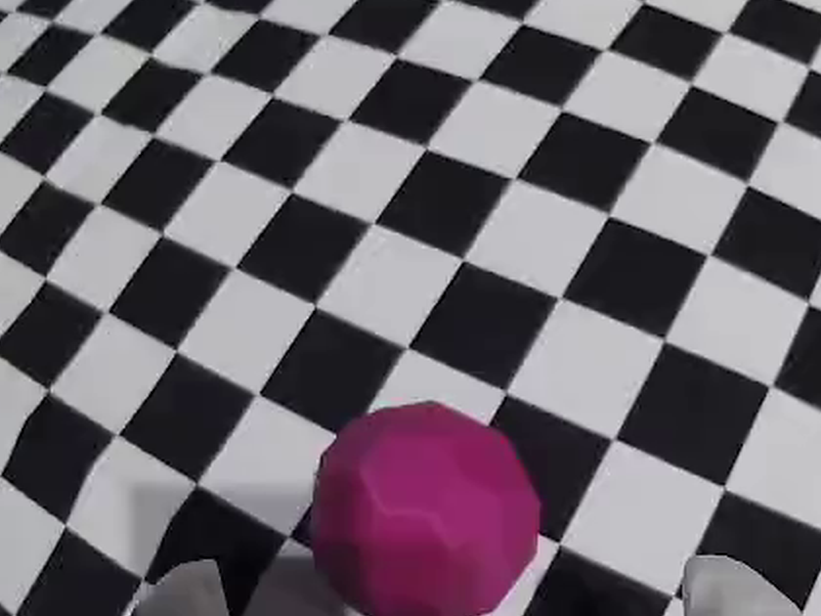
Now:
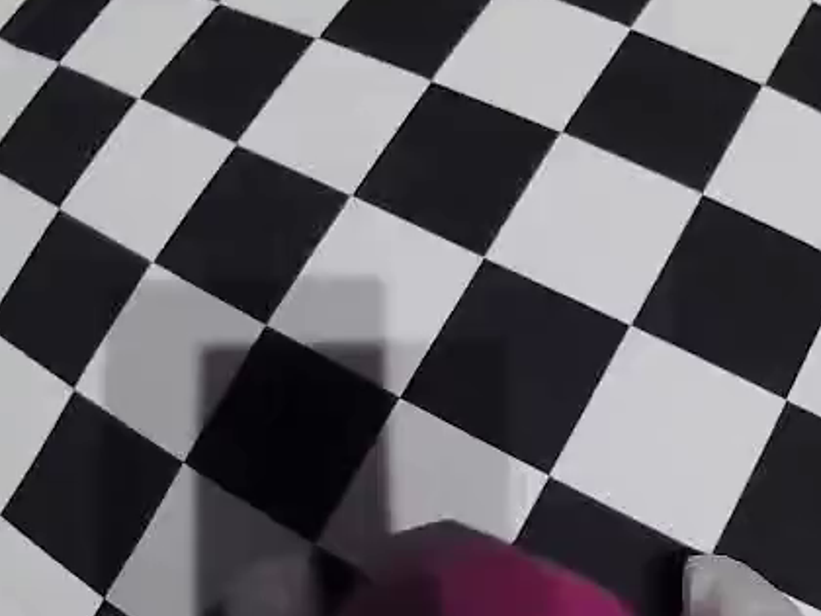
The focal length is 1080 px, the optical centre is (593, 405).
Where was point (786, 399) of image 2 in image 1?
[662, 344]
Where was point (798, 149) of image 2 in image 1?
[676, 185]
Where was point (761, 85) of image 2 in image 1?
[651, 144]
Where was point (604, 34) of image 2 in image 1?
[543, 116]
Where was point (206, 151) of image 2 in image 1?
[268, 198]
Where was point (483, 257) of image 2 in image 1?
[462, 262]
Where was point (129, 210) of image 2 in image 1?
[214, 237]
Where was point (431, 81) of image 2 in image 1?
[424, 150]
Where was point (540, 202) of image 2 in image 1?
[499, 226]
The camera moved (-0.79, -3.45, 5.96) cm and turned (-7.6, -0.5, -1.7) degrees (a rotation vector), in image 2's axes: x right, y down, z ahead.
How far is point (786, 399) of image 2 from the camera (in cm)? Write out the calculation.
Same point in image 1: (662, 344)
Lens distortion: small
With the camera's turn undone = (662, 344) rotated by (7.6, 0.5, 1.7) degrees = (677, 201)
Parallax in y = 201 - 399 = -198 px
Pixels from centre = 201 - 405 = -204 px
Depth = (focal length * move down - pixels from centre * move ahead) / parallax = (1080 * (-3.45) - (-204) * 5.96) / (-198) = (-3726 - (-1215.84)) / (-198) = -2510.16 / (-198) = 12.7 cm
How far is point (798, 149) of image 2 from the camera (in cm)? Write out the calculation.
Same point in image 1: (676, 185)
Lens distortion: too large to triangulate
Estimated depth ≈ 13.7 cm
